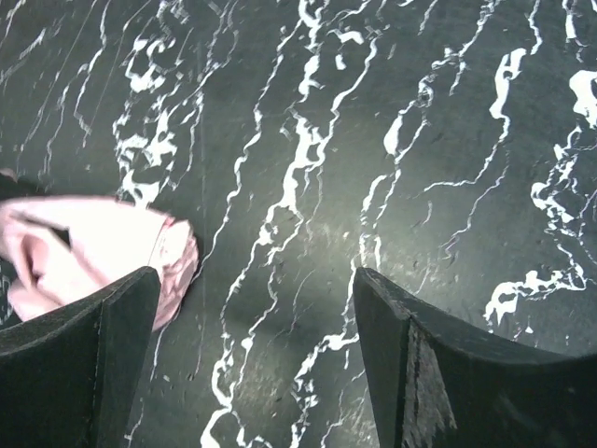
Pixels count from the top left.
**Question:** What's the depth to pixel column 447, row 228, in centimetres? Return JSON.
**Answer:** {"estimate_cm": 26.5}

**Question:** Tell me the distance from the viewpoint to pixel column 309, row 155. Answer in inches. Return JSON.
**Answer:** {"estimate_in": 10.8}

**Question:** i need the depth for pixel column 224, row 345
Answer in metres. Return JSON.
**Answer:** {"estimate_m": 0.258}

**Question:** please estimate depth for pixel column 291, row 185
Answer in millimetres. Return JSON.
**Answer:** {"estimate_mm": 272}

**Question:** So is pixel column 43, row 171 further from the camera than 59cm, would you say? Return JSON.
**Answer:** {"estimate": false}

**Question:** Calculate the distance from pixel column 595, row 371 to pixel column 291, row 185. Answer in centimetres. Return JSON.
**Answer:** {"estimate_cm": 23.3}

